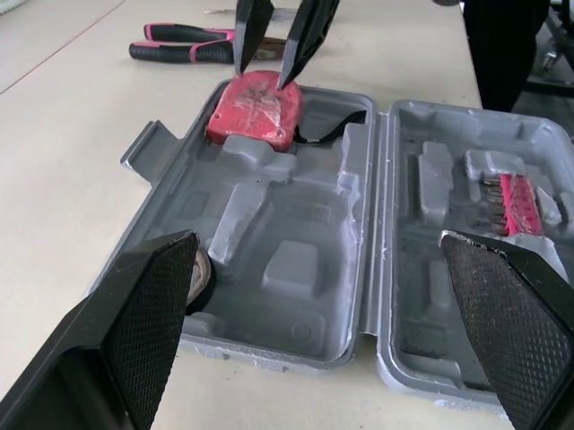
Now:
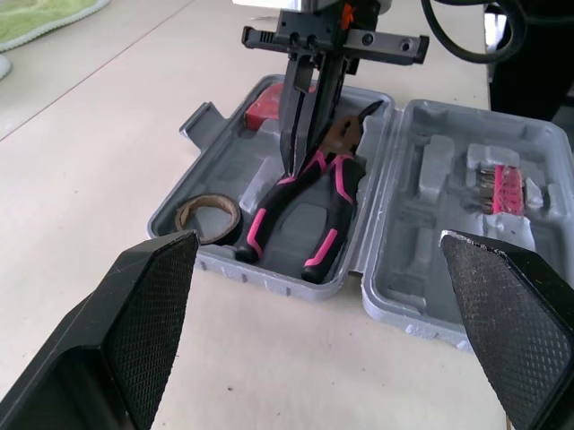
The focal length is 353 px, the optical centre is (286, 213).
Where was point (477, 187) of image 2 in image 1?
[484, 202]
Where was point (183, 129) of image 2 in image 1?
[125, 160]
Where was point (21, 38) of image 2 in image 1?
out of view
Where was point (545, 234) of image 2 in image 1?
[566, 252]
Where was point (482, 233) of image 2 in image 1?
hidden
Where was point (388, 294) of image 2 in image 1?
[412, 362]
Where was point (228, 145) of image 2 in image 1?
[186, 172]
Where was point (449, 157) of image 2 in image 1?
[448, 168]
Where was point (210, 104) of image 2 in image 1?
[157, 123]
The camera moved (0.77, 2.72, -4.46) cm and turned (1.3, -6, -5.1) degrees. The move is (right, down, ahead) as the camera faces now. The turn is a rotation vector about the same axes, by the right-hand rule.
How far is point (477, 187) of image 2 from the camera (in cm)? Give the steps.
Match in image 1: (484, 202)
Lens distortion: small
Corrected for the turn = (484, 202) rotated by (-1.3, 6, 5.1) degrees = (536, 230)
Parallax in x = 536 - 477 = 59 px
Pixels from centre = 536 - 286 = 250 px
Depth = (focal length * move right - pixels from centre * move ahead) / parallax = (353 * 0.77 - 250 * (-4.46)) / 59 = (271.81 - (-1115)) / 59 = 1386.81 / 59 = 23.5 cm
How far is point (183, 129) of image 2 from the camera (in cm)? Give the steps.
Match in image 1: (125, 160)
Lens distortion: small
Corrected for the turn = (125, 160) rotated by (-1.3, 6, 5.1) degrees = (173, 158)
Parallax in y = 158 - 129 = 29 px
Pixels from centre = 158 - 213 = -55 px
Depth = (focal length * move down - pixels from centre * move ahead) / parallax = (353 * 2.72 - (-55) * (-4.46)) / 29 = (960.16 - 245.3) / 29 = 714.86 / 29 = 24.7 cm
